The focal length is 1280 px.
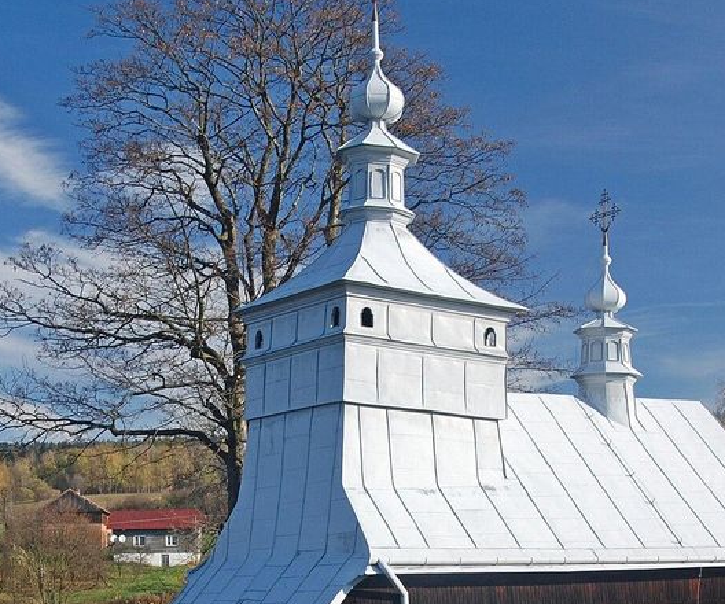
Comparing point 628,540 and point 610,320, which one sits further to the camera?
point 610,320

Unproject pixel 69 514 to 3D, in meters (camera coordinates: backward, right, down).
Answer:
(-42.83, -9.91, 7.16)

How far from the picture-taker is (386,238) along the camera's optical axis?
714 inches

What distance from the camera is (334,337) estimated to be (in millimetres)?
16457

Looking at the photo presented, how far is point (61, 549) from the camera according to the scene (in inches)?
1421

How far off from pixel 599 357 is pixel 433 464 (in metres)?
6.07

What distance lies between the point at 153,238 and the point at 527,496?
8.53 meters

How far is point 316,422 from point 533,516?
3232 mm

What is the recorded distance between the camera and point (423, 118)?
24.3 meters

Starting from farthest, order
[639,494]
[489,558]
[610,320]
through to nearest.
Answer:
[610,320], [639,494], [489,558]

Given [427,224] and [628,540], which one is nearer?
[628,540]

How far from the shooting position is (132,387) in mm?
21930

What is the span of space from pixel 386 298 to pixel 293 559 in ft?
11.8

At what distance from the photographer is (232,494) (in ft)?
72.9

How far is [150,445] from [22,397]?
7.78 ft

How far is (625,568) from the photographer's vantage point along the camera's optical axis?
17.1 metres

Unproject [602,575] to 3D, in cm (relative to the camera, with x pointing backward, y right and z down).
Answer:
(-1686, 320, 366)

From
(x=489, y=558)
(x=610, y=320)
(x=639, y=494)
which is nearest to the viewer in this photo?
(x=489, y=558)

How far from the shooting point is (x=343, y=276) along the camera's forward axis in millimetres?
16505

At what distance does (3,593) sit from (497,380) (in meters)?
29.2

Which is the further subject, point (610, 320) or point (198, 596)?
point (610, 320)

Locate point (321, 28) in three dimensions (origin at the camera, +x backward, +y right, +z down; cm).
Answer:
(-2291, -71, -478)

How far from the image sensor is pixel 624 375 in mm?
21571
